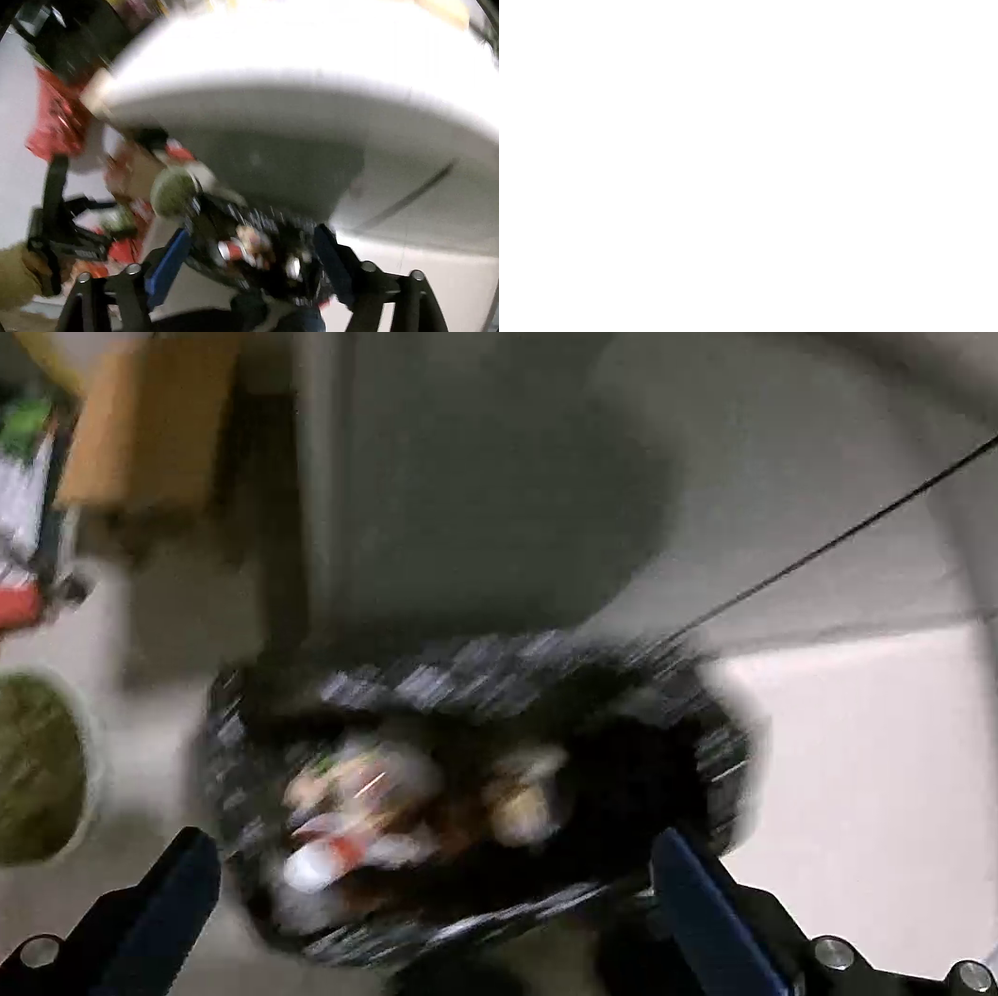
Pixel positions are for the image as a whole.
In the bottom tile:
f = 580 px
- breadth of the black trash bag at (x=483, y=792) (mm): 227
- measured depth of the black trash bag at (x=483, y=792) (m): 0.693
